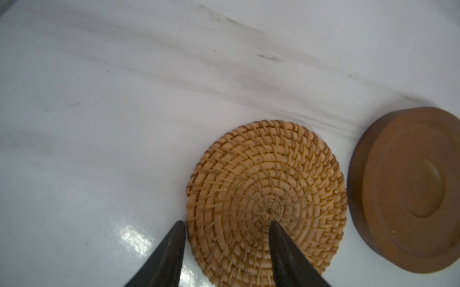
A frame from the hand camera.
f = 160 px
<question>Calculate the gripper-frame translation, excluding approach, that aligns the gripper with the rattan coaster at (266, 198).
A: left 2.5 centimetres, up 1.2 centimetres B: right 2.5 centimetres, up 1.2 centimetres</question>
<answer>B</answer>
<question>how far ahead of the gripper tips is the rattan coaster along its axis
(Unit: centimetres)</question>
<answer>1.3 centimetres.</answer>
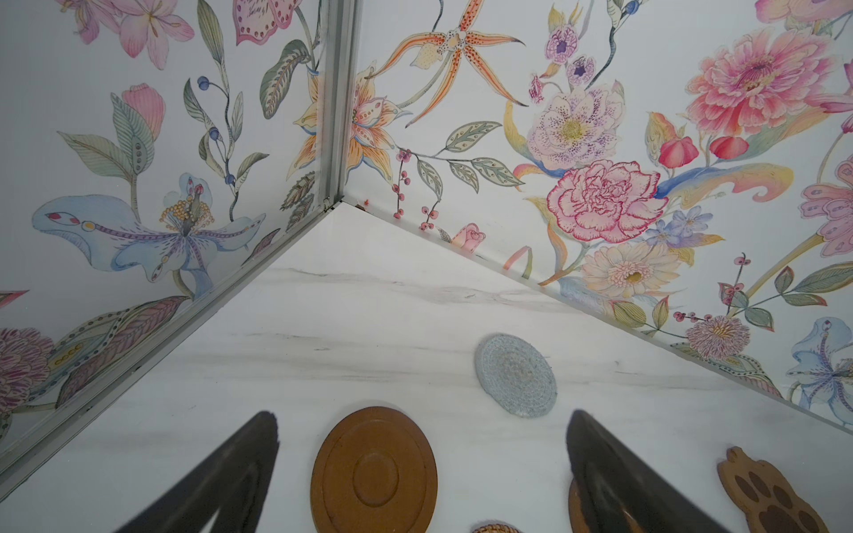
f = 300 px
<question>how far ahead of the gripper tips is the grey round along its axis
A: 46.1 centimetres B: 21.3 centimetres C: 4.5 centimetres D: 9.8 centimetres</question>
<answer>B</answer>
